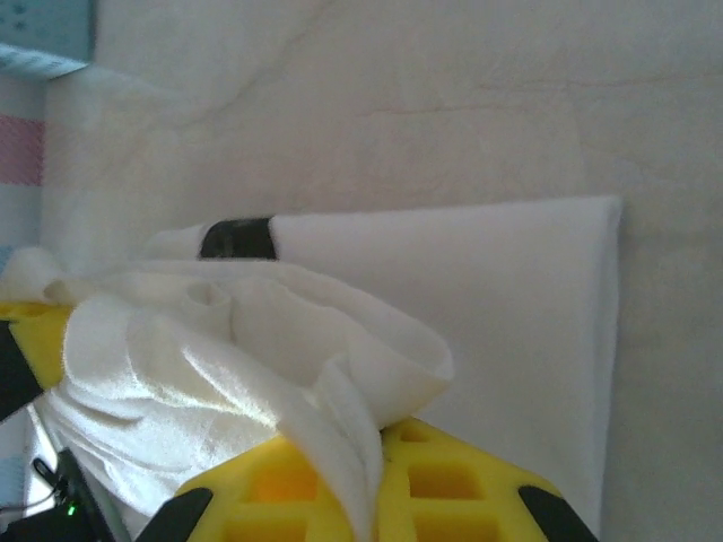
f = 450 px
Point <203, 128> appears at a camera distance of 27.1 centimetres.
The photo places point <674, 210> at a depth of 11.0 centimetres.
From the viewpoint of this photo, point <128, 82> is 35.4 centimetres away.
